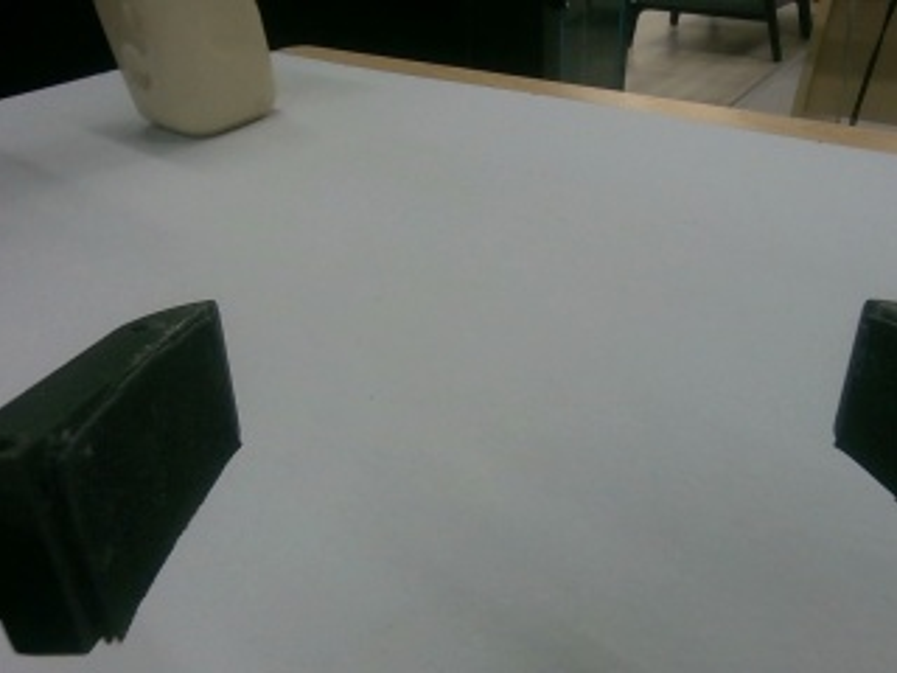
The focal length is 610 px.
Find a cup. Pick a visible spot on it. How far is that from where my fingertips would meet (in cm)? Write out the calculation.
Where the fingertips would meet: pixel (540, 371), depth ≈ 11.2 cm
Cup: pixel (189, 65), depth ≈ 38.5 cm
Ahead = object depth − fingertip depth = 38.5 − 11.2 = 27.3 cm
Right of the fingertips ≈ -20.2 cm
Down from the fingertips ≈ -17.8 cm
Straight-line distance = √(ahead² + right² + down²) = √(27.3² + (-20.2)² + (-17.8)²) = 38.3 cm
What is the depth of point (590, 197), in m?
0.318
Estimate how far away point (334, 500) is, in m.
0.174
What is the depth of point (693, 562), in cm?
15.2
